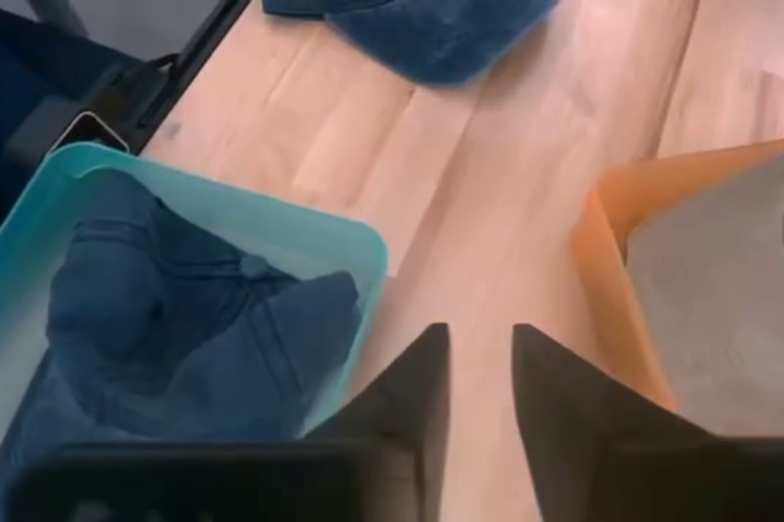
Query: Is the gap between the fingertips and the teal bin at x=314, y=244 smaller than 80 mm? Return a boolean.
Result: False
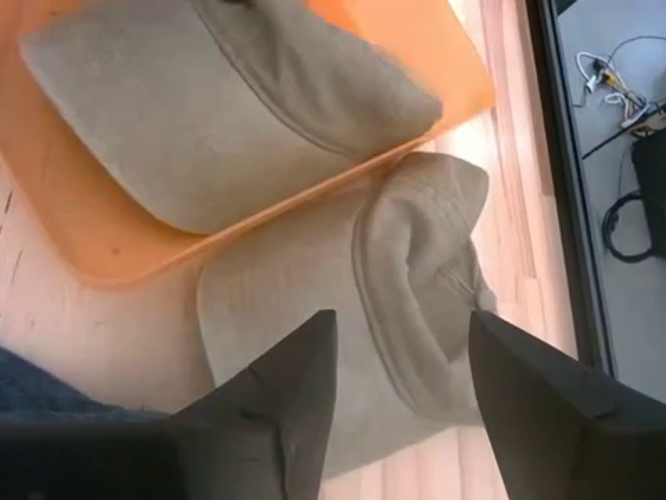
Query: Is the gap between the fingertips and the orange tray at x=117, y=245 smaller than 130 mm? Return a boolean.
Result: False
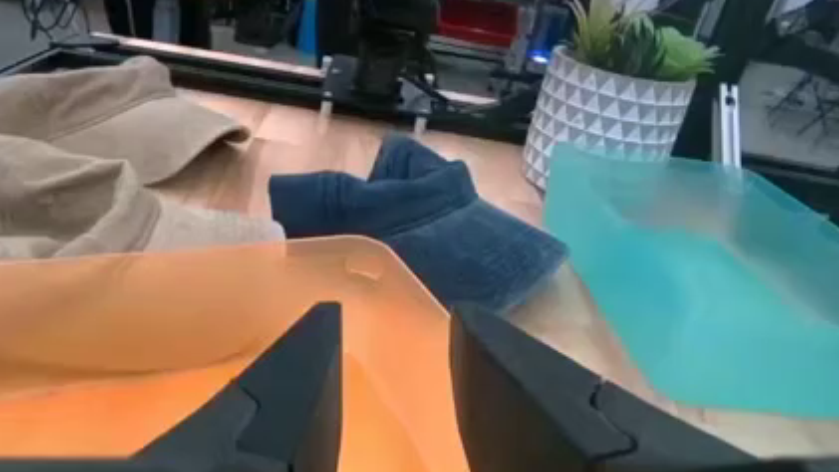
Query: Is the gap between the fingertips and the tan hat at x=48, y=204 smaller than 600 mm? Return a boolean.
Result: True
